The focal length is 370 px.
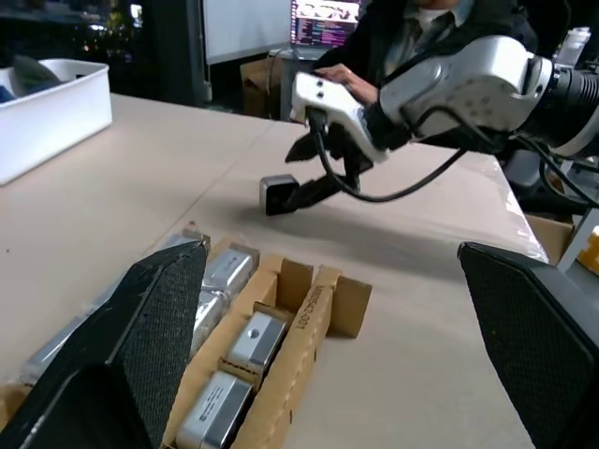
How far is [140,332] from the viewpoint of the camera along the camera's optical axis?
0.06 m

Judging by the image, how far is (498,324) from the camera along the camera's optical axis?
0.08 m

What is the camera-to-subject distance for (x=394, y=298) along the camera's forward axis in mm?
301

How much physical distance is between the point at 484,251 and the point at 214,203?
1.188ft

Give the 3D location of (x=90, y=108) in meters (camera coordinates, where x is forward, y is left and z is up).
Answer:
(0.534, 0.305, 0.173)

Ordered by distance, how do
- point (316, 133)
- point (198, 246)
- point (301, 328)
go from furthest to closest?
1. point (316, 133)
2. point (301, 328)
3. point (198, 246)

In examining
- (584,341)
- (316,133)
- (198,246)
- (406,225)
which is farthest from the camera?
(406,225)

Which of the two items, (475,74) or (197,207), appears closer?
(475,74)

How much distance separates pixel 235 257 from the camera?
0.884 ft

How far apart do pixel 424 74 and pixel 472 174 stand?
0.30 m

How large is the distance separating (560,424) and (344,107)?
29.2 cm

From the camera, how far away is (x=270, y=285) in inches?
10.56

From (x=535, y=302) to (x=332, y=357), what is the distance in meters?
0.20

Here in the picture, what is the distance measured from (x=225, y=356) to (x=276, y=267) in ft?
0.29

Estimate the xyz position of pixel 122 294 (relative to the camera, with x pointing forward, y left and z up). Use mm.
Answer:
(68, 33, -12)

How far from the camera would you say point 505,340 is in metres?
0.08

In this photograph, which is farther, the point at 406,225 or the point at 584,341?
the point at 406,225

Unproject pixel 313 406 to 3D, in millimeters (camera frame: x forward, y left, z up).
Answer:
(221, -8, -108)

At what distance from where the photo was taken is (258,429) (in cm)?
17.3

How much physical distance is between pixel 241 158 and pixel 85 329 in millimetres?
486

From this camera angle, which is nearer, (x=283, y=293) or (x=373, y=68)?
(x=283, y=293)

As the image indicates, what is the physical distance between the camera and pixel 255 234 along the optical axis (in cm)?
37.6

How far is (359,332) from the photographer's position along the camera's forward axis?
10.56 inches
